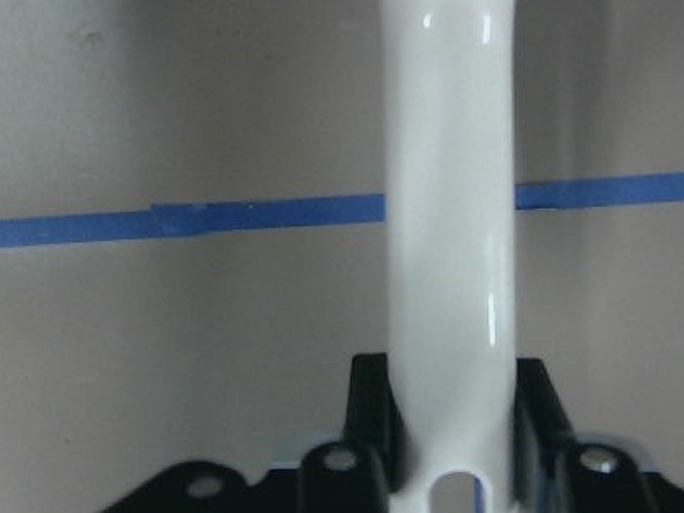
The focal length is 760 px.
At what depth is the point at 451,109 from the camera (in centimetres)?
13.4

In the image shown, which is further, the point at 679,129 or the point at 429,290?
the point at 679,129

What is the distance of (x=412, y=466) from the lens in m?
0.142

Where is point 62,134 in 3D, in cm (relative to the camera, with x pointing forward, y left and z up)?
(22.5, 8.1, 3.5)

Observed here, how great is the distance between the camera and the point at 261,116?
219 mm

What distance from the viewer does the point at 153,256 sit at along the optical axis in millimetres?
245

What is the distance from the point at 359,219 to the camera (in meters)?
0.235

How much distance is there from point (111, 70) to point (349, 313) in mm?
104

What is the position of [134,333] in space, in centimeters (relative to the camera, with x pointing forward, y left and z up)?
(26.1, 6.9, -2.5)

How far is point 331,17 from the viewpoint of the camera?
203mm

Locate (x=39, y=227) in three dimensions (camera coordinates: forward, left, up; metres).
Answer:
(0.242, 0.093, 0.009)

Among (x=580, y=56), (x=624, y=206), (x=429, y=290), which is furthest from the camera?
(x=624, y=206)

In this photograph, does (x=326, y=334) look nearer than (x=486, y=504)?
No

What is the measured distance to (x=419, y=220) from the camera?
0.138 m

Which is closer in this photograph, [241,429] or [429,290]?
[429,290]

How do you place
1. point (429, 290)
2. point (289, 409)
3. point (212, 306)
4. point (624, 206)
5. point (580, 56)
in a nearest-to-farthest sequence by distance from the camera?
point (429, 290)
point (580, 56)
point (624, 206)
point (212, 306)
point (289, 409)

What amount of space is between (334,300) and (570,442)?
138mm

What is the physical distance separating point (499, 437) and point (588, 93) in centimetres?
11.2

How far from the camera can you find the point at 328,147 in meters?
0.223

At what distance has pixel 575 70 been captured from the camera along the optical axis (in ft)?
0.680

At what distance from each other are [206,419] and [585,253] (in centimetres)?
14.5

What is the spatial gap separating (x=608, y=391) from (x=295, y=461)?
0.598ft

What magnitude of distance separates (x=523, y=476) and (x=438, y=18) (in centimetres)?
8.7
